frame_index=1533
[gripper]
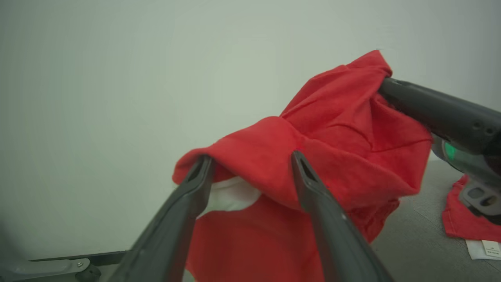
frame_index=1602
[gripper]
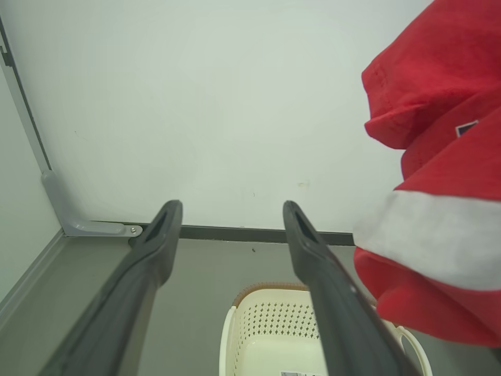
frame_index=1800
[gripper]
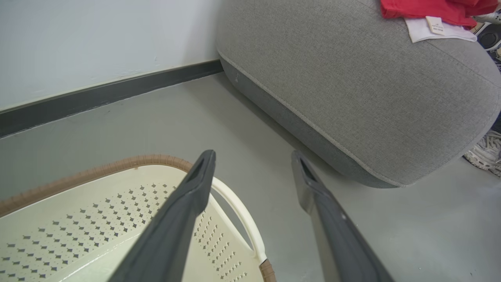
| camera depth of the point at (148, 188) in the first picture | 55.5 cm. |
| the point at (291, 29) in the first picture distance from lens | 48.8 cm. |
